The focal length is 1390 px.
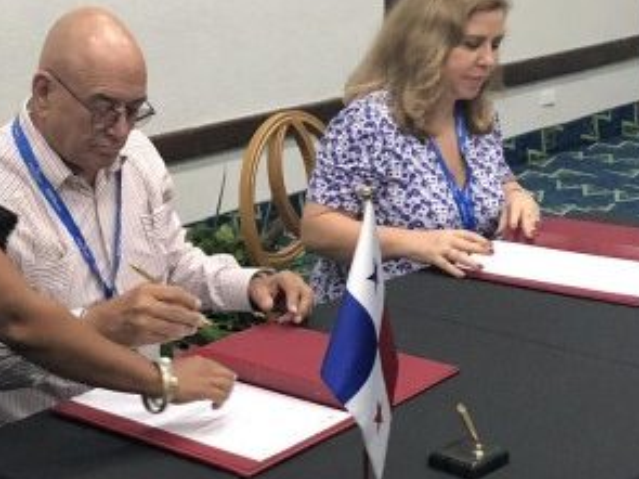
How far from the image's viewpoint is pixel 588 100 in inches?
300

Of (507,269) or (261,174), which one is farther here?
(261,174)

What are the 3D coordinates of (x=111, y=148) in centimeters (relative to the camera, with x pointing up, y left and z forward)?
(14, 33, 218)

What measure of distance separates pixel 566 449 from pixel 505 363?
0.32 m

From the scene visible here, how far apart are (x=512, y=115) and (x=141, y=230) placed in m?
4.89

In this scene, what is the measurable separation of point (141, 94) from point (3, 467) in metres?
0.72

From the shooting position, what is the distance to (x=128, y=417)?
176cm

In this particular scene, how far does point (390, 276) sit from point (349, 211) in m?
0.17

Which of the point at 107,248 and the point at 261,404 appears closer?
the point at 261,404

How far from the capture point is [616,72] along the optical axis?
25.7ft

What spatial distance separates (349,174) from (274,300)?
2.00ft

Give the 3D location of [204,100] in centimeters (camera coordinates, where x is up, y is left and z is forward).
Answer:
(52, 43, 522)

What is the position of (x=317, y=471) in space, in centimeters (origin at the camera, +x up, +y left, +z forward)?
(-27, 0, 162)

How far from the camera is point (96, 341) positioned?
1.67m

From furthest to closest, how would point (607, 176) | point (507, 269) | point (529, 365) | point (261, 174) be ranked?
1. point (607, 176)
2. point (261, 174)
3. point (507, 269)
4. point (529, 365)

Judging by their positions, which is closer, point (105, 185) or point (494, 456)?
point (494, 456)

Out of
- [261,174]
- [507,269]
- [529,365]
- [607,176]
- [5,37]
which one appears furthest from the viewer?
[607,176]

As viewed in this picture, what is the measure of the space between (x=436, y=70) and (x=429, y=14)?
0.11 m

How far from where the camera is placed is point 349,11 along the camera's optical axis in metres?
5.85

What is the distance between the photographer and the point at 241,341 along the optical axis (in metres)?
2.05

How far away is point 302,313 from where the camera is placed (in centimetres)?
216

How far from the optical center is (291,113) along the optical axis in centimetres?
401

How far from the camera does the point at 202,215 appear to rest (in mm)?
5262
